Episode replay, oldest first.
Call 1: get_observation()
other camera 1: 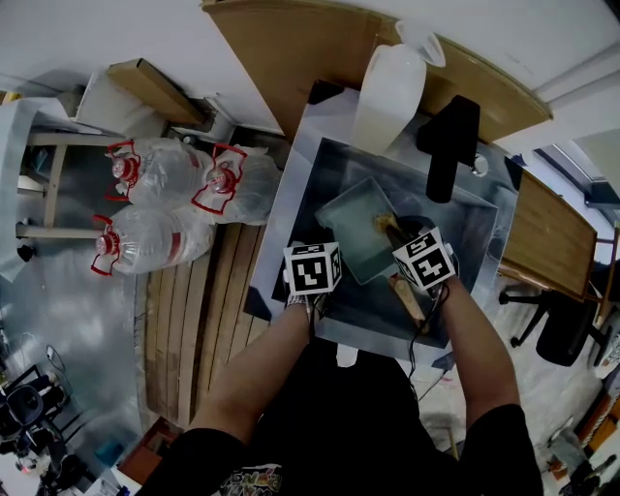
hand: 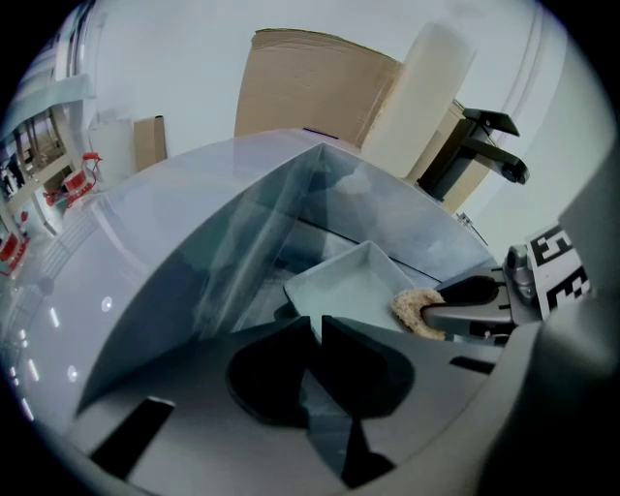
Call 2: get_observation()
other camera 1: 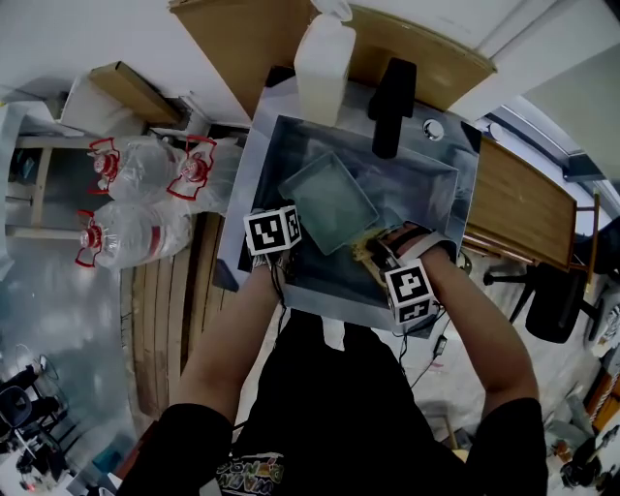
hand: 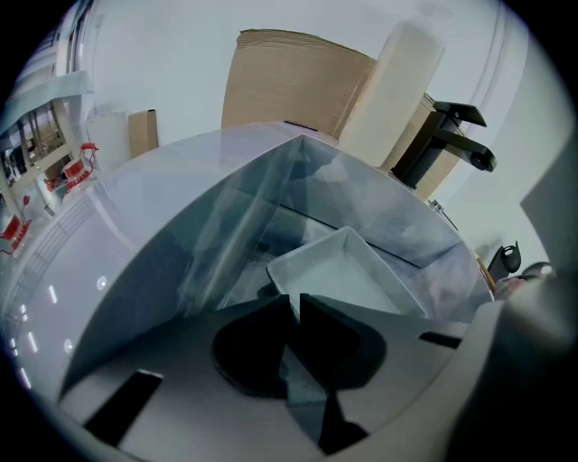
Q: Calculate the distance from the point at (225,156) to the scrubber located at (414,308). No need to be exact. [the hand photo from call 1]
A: roughly 221mm
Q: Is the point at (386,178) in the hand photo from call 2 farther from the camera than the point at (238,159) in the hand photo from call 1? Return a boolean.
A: true
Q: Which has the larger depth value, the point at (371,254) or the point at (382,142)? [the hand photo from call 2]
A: the point at (371,254)
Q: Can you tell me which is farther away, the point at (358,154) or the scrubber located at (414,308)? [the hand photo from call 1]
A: the point at (358,154)
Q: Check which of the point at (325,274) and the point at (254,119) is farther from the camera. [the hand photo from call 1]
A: the point at (254,119)
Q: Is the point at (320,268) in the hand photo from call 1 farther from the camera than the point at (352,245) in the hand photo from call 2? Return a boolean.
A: false
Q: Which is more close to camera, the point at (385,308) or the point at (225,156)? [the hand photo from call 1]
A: the point at (225,156)
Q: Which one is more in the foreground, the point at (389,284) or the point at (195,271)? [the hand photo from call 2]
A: the point at (195,271)
